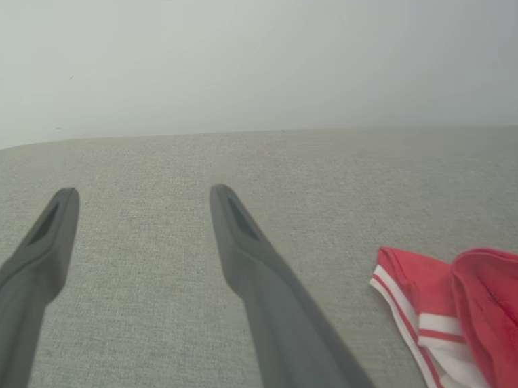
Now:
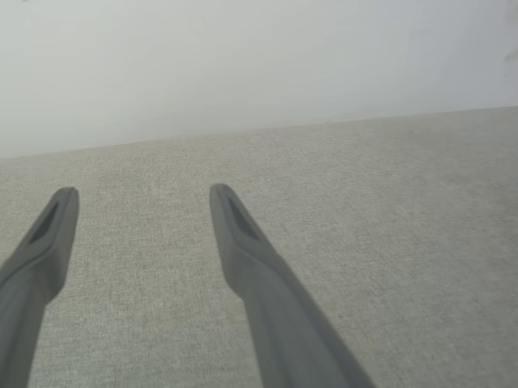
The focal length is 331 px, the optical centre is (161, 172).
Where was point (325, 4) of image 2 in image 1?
[468, 3]
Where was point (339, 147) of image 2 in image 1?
[479, 147]
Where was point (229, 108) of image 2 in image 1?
[349, 105]
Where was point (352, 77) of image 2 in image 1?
[491, 81]
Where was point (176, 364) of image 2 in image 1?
[332, 301]
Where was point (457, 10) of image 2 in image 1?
out of view
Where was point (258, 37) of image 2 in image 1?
[390, 35]
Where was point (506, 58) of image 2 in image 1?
out of view
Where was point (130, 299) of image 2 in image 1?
[285, 250]
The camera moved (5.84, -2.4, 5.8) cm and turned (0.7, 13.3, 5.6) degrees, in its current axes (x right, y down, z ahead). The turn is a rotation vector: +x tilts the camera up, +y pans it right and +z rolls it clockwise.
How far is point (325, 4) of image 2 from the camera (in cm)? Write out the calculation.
In image 1: (468, 3)
Lens distortion: too large to triangulate
Depth by eye ≈ 51.5 cm
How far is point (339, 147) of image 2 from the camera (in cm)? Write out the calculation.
In image 1: (479, 147)
Lens distortion: too large to triangulate
Depth by eye ≈ 35.2 cm
